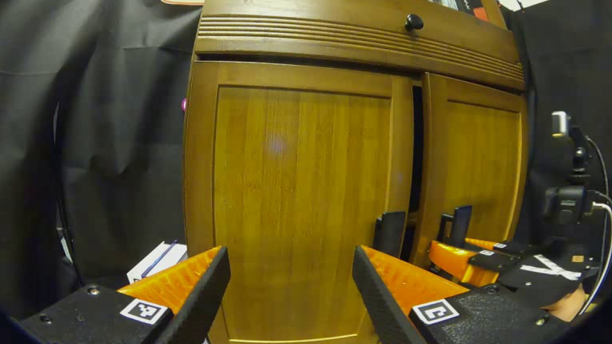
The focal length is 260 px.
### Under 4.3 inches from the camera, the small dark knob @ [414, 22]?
No

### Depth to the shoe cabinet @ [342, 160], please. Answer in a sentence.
The distance from the camera to the shoe cabinet @ [342, 160] comes out to 11.8 inches.

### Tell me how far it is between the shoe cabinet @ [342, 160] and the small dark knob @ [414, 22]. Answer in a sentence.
The 3D distance between the shoe cabinet @ [342, 160] and the small dark knob @ [414, 22] comes to 9.2 inches.

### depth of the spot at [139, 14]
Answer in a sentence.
The range from the camera to the spot at [139, 14] is 19.0 inches.

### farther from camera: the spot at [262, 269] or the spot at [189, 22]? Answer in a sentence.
Comparing the spot at [262, 269] with the spot at [189, 22], the object at greater depth is the spot at [189, 22].

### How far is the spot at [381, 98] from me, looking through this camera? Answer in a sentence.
Looking through the camera, the spot at [381, 98] is about 11.7 inches away.

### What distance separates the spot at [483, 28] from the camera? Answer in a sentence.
The spot at [483, 28] lies at roughly 11.8 inches from the camera.

